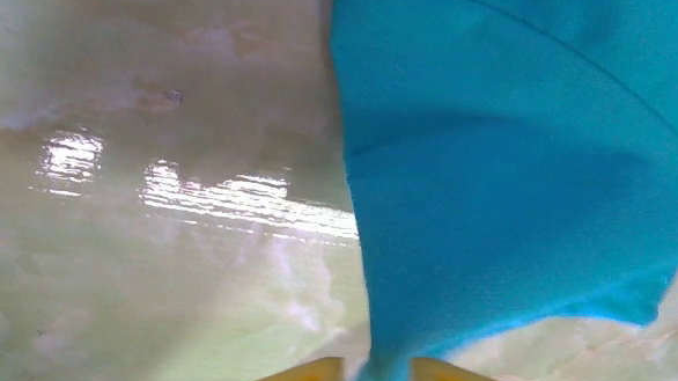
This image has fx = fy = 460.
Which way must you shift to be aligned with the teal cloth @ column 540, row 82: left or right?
In the photo, the teal cloth @ column 540, row 82 is found to the right of the gripper.

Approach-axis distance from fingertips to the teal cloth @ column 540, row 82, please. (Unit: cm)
In the pointing direction, the distance still to close between the jaws and the teal cloth @ column 540, row 82 is 8.2 cm.

